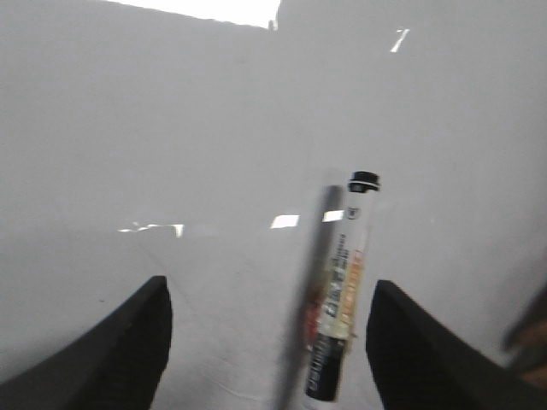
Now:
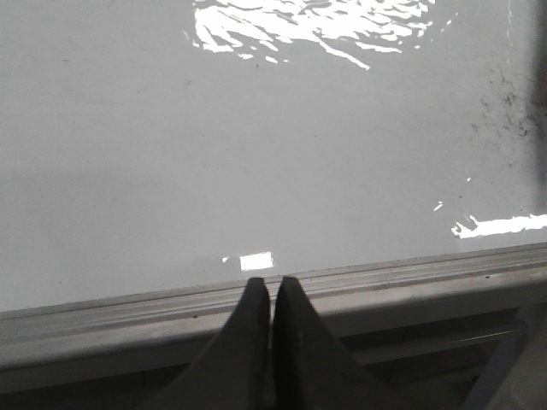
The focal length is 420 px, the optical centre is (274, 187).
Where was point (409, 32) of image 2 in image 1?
out of view
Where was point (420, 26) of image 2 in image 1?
out of view
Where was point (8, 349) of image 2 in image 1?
out of view
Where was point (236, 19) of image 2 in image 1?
out of view
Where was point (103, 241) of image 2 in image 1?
out of view
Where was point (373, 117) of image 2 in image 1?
out of view
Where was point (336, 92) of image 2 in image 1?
out of view
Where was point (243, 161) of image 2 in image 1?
out of view
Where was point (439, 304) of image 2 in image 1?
out of view
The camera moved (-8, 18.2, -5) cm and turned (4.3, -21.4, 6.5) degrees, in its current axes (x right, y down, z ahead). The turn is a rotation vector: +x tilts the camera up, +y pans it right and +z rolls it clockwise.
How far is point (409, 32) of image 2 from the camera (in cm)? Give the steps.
Match in image 1: out of view, so can't triangulate
Estimated depth ≈ 19.1 cm
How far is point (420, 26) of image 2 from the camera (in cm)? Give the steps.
Match in image 1: out of view, so can't triangulate
Estimated depth ≈ 19.3 cm
